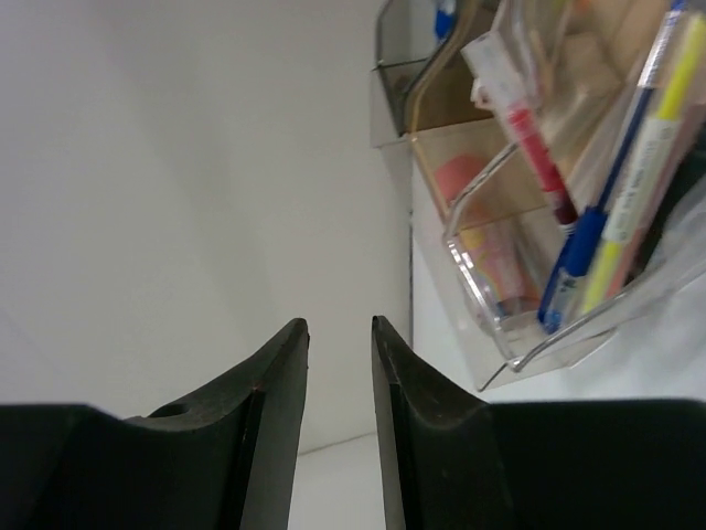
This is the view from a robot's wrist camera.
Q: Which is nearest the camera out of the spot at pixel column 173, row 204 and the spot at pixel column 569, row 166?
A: The spot at pixel column 569, row 166 is nearer.
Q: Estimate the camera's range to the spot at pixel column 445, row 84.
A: The depth is 0.253 m.
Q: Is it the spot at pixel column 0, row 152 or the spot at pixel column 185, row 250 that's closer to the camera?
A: That's the spot at pixel column 0, row 152.
